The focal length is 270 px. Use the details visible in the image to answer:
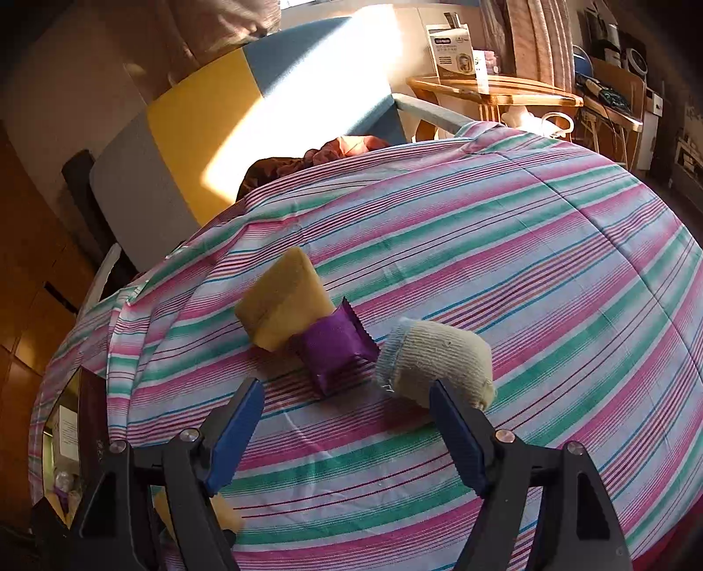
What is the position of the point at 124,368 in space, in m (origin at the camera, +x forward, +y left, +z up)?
(0.273, 0.307, -0.086)

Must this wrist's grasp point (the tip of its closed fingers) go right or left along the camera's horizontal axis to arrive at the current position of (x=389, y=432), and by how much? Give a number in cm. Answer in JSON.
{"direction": "right", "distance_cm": 2.9}

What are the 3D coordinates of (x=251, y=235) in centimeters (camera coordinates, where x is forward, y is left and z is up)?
(32.7, 12.2, 9.2)

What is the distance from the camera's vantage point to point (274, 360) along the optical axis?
0.748 feet

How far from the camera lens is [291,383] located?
0.692 feet

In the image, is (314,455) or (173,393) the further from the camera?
(173,393)

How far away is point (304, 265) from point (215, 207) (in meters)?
0.774

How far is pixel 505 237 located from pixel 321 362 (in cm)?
21.6

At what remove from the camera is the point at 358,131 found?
2.337 feet

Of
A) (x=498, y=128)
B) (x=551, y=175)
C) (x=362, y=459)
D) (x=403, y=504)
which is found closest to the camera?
(x=403, y=504)

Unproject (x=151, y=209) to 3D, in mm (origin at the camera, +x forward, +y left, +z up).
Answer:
(727, 685, 345)

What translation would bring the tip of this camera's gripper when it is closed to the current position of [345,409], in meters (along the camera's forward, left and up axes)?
(0.058, 0.001, -0.038)

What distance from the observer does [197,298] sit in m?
0.287

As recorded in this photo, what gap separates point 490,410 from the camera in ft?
0.506

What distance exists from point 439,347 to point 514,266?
0.132 meters

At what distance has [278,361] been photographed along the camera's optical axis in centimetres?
22.6

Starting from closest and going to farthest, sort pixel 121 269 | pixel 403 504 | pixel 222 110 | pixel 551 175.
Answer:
pixel 403 504 → pixel 551 175 → pixel 222 110 → pixel 121 269

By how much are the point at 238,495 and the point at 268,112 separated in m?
0.879

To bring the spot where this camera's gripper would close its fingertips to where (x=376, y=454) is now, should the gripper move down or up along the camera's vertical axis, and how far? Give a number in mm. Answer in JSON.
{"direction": "down", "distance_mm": 63}

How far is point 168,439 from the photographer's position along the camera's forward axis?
0.659 ft

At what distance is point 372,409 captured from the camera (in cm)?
18.1

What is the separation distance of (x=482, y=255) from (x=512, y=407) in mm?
143

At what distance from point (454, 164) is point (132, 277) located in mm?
1189

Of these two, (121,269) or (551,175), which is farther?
(121,269)

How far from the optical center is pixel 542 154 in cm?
30.3

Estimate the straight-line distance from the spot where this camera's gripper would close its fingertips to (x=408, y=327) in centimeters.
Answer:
6.1

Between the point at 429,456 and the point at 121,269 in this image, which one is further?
the point at 121,269
